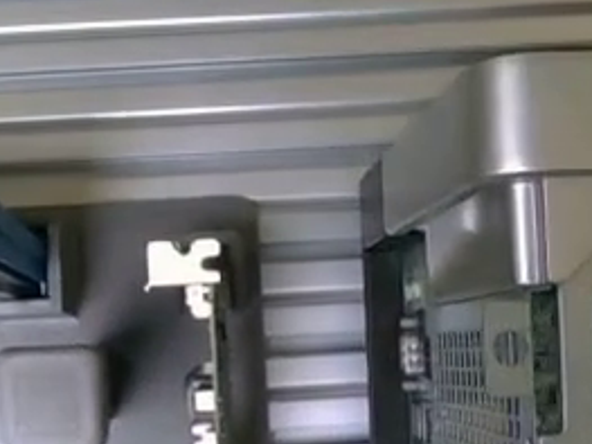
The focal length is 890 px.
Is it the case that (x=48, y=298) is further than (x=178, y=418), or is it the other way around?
(x=178, y=418)

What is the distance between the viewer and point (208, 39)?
15.40 inches

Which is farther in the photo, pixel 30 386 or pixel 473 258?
pixel 473 258

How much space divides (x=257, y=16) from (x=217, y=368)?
17.6cm

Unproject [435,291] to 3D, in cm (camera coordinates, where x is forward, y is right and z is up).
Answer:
(32.0, 4.9, -2.5)

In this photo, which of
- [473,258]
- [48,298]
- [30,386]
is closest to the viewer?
[30,386]

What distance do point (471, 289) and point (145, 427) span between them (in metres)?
0.158

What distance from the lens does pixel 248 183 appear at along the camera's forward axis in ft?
1.255

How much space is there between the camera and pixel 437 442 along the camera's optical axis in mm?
318

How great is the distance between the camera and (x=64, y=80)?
382 mm

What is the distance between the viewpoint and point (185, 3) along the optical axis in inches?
15.46

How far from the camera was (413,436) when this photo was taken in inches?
13.97

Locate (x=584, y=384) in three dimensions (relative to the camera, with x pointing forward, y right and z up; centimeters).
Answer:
(22.9, 7.2, -4.1)

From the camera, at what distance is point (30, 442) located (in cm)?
21.8

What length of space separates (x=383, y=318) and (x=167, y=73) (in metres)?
0.140

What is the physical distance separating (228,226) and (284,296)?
0.038 m

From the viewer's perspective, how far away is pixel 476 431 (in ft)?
0.908

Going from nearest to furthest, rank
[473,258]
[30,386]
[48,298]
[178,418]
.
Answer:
[30,386] < [473,258] < [48,298] < [178,418]

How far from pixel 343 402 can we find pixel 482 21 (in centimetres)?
17.6

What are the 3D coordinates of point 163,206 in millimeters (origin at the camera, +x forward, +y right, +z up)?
(373, -57, 6)

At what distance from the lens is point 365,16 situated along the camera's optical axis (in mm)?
400
